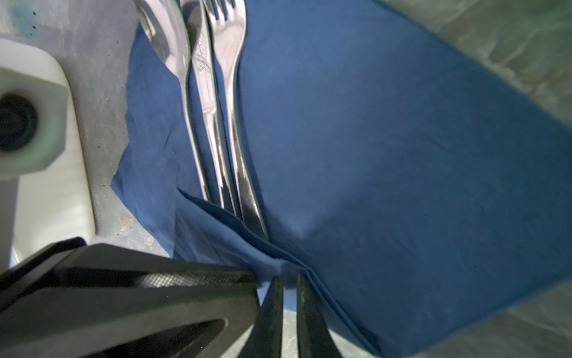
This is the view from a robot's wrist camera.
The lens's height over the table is 7.8 cm.
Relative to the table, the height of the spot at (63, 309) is 7.0 cm.
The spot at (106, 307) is 6.2 cm above the table.
